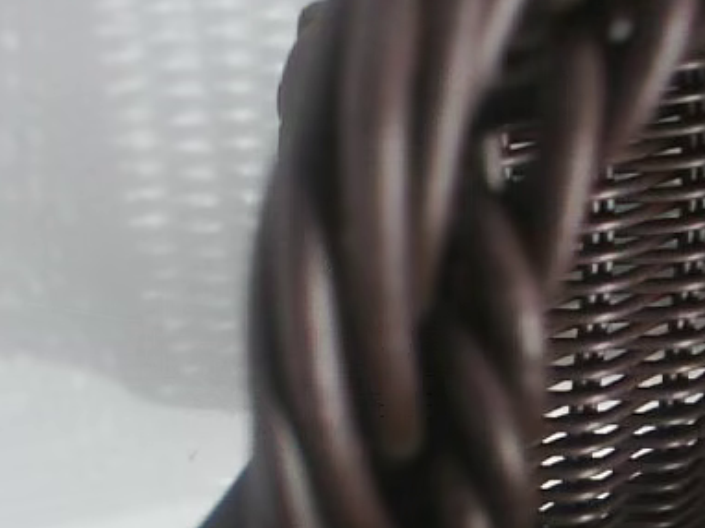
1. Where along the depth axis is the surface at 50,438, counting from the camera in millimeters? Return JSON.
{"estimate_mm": 203}
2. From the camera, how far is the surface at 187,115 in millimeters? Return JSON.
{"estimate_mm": 191}
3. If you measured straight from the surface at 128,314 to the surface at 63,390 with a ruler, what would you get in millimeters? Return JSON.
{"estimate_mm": 21}
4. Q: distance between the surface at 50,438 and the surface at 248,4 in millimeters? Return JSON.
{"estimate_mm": 99}
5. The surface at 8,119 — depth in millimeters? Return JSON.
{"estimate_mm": 180}
